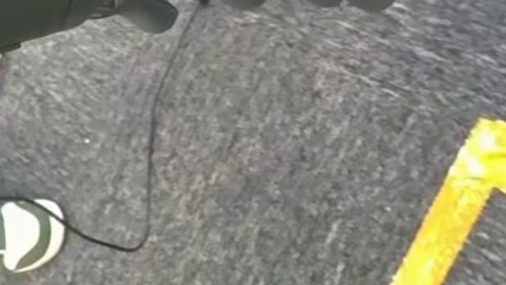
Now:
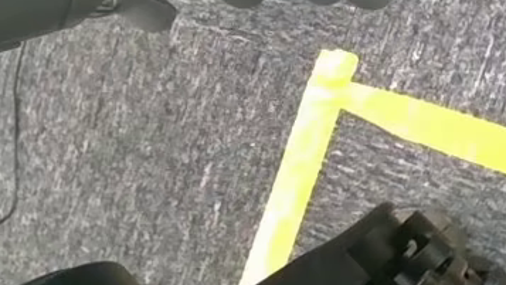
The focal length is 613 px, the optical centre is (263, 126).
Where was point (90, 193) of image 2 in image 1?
[211, 227]
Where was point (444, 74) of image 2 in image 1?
out of view
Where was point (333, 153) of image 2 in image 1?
[478, 235]
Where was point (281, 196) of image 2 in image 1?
[412, 271]
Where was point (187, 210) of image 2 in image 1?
[308, 265]
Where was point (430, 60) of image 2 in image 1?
out of view
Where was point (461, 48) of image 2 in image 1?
out of view
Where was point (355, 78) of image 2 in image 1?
out of view
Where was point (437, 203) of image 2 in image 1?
out of view
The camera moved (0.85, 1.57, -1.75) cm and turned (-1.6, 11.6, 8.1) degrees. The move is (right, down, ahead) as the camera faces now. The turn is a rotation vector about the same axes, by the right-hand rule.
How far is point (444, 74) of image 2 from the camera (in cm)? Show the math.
Same point in image 1: out of view, so can't triangulate
Depth ≈ 26.2 cm
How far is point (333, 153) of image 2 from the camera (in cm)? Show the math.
Same point in image 1: (478, 235)
Lens distortion: small
Corrected for the turn = (478, 235) rotated by (1.6, -11.6, -8.1) degrees = (357, 191)
Shift in y = 191 − 153 = 38 px
Pixels from centre = 191 − 126 = 65 px
Depth = (focal length × move down − pixels from centre × move ahead) ÷ shift = (613 × 1.57 − 65 × (-1.75)) ÷ 38 = (962.41 − (-113.75)) ÷ 38 = 1076.16 ÷ 38 = 28.3 cm
